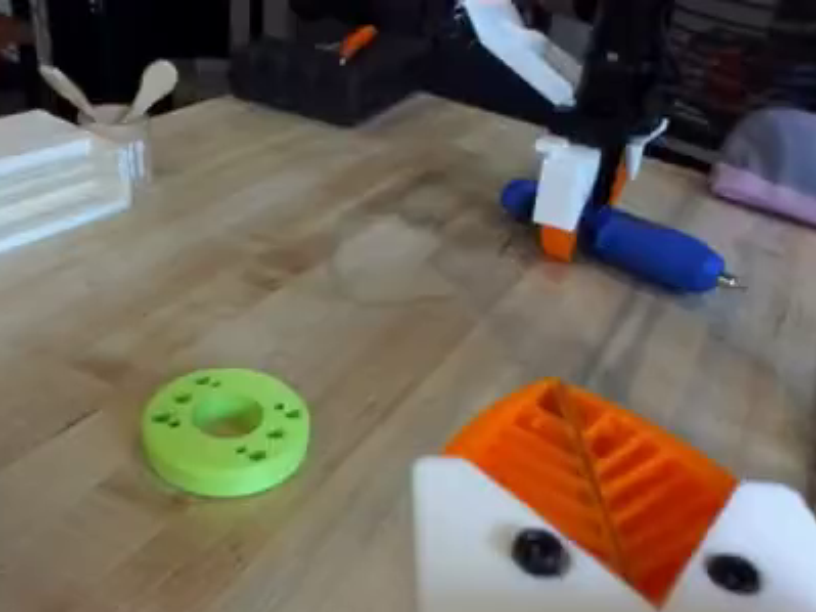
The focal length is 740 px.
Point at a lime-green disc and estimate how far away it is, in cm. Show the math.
Position in the image: (228, 422)
Opposite edges: (142, 432), (309, 432)
Apparent size = 309 - 142 = 167 px
True size ≈ 8.8 cm
Distance from the camera = focal length * true size / apparent size = 740 * 8.8 / 167 = 39.0 cm
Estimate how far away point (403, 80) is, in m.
0.95
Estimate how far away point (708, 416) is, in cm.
49.7
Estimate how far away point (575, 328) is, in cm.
57.0
